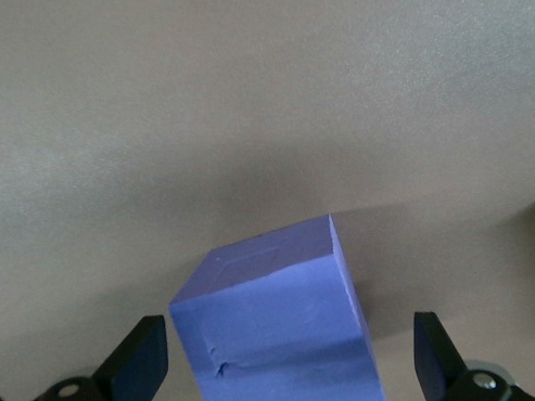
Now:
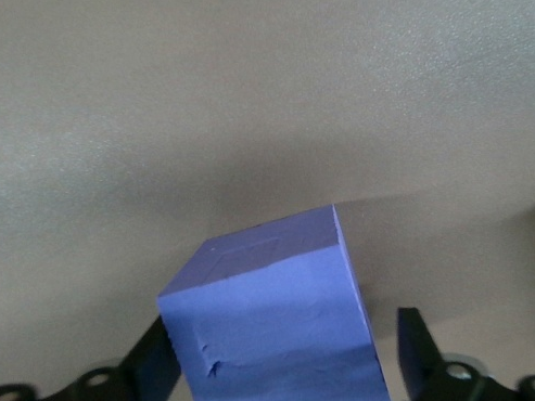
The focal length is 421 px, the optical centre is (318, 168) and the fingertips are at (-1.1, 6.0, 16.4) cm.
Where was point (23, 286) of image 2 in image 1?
[40, 296]
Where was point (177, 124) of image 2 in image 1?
[182, 142]
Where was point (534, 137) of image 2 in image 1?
[517, 147]
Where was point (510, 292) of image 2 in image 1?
[499, 293]
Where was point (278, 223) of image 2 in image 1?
[278, 233]
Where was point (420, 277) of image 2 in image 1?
[413, 281]
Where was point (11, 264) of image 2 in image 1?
[29, 276]
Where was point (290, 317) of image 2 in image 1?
[290, 321]
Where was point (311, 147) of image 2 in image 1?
[308, 161]
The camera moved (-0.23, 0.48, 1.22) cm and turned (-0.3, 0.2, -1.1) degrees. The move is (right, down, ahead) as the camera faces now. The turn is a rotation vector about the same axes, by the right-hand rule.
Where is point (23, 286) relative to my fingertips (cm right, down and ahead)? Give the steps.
Match in image 1: (40, 296)
Lens distortion: small
Without the rotation = (40, 296) rotated by (0.3, -0.2, 1.1) degrees = (36, 289)
Shift in x = 36 - 23 = 13 px
Pixels from centre = 36 - 318 = -282 px
Depth = (focal length · move right - pixels from centre · move ahead) / shift = (421 · (-0.23) - (-282) · 1.22) / 13 = (-96.83 - (-344.04)) / 13 = 247.21 / 13 = 19.0 cm
Right of the camera ≈ -13.5 cm
Down from the camera ≈ 5.4 cm
From the fingertips = (right, down, depth) - fingertips = (-13.5, 5.4, 19.0) - (-1.1, 6.0, 16.4) = (-12.4, -0.6, 2.6) cm
Would the fingertips close on that exact spot? no
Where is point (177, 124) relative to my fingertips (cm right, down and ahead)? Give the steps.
Match in image 1: (182, 142)
Lens distortion: small, but there's too little parallax to triangulate reliably
Depth ≈ 18.0 cm
Right of the camera = (x - centre x) · depth / focal length = (177 - 318) · 18.0 / 421 = -6.0 cm
Down from the camera = (y - centre y) · depth / focal length = (124 - 168) · 18.0 / 421 = -1.9 cm
From the fingertips = (right, down, depth) - fingertips = (-6.0, -1.9, 18.0) - (-1.1, 6.0, 16.4) = (-4.9, -7.9, 1.6) cm
Would the fingertips close on that exact spot? no
